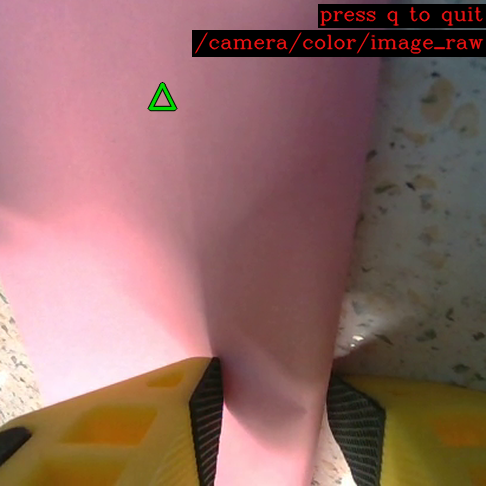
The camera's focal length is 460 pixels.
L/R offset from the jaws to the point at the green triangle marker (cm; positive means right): -2
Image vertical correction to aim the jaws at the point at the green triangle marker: up
